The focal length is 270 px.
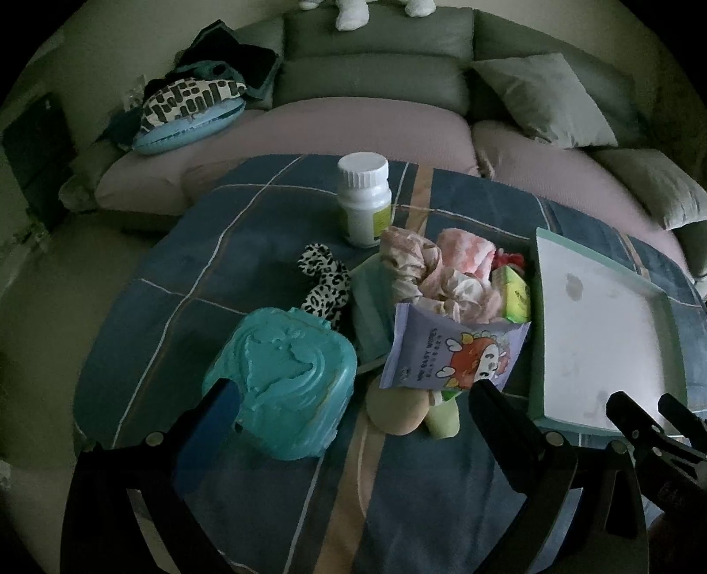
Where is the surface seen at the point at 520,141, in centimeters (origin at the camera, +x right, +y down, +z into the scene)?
(44.9, -43.4, 52.5)

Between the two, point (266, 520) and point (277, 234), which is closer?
point (266, 520)

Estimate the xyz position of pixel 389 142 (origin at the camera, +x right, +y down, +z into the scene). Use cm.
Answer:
(8.0, -33.9, 49.6)

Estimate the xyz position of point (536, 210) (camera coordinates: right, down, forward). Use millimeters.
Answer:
(290, -147, 338)

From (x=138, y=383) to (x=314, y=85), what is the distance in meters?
1.07

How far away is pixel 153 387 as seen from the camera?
0.21 m

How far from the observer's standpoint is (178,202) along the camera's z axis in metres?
0.67

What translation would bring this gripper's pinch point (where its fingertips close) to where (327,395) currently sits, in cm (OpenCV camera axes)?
(-1.2, 1.3, 0.5)

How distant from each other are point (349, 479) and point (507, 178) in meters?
0.56

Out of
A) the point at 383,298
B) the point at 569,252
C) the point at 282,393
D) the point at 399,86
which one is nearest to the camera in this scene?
the point at 282,393

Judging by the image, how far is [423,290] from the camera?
19.0 cm

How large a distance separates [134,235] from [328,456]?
4.786 ft

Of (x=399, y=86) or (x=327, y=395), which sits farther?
(x=399, y=86)

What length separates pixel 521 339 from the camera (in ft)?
0.54

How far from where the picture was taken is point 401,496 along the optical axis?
0.16 metres

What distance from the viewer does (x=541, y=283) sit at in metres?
0.22

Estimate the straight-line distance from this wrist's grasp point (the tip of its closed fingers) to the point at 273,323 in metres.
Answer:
0.06

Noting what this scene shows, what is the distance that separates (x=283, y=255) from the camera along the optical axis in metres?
0.29

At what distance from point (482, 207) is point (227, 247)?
34.4 centimetres

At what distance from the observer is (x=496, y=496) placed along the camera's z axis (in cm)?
14.8

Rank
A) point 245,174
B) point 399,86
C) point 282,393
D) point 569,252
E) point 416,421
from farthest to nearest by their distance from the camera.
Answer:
1. point 399,86
2. point 245,174
3. point 569,252
4. point 416,421
5. point 282,393

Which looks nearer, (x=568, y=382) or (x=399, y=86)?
(x=568, y=382)

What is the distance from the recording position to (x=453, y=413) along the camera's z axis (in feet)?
0.62

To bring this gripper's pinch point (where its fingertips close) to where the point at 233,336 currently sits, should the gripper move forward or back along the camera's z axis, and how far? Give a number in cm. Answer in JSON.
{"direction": "forward", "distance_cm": 2.6}

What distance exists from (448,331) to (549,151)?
27.55 inches

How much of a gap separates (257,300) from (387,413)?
0.17 meters

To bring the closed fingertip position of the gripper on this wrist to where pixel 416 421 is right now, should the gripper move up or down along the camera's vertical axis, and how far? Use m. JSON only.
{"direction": "down", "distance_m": 0.050}
